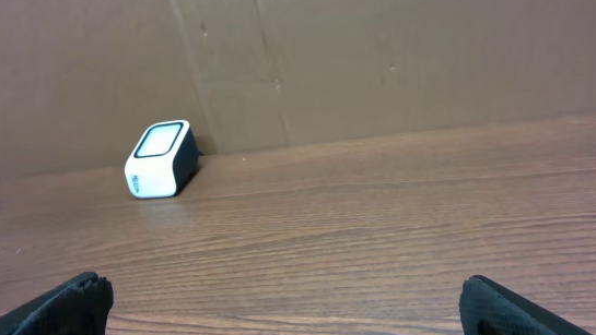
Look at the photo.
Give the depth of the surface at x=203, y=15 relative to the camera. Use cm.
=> That's 57.4 cm.
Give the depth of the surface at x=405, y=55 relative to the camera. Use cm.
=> That's 54.9 cm.
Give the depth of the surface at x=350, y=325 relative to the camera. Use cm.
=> That's 29.6 cm.
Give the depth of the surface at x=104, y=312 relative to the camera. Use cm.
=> That's 9.4 cm.
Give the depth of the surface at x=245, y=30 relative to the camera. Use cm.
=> That's 57.4 cm.
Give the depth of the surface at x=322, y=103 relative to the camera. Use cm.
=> That's 61.1 cm.
